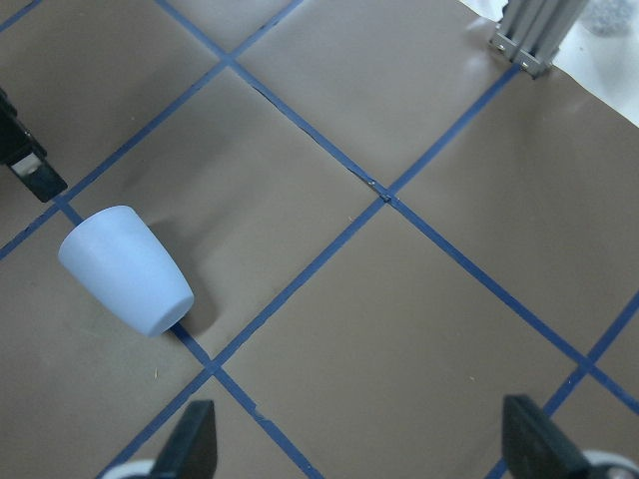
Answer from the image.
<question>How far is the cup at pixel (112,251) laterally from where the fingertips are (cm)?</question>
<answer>left by 19.1</answer>
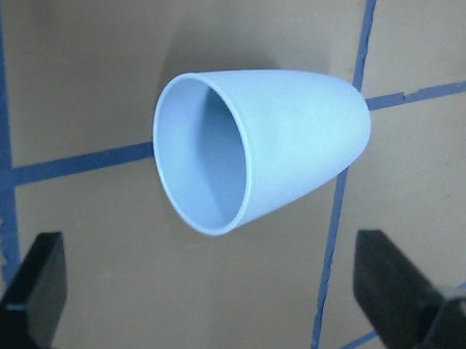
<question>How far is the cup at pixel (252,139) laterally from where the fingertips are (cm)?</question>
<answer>right by 2.1</answer>
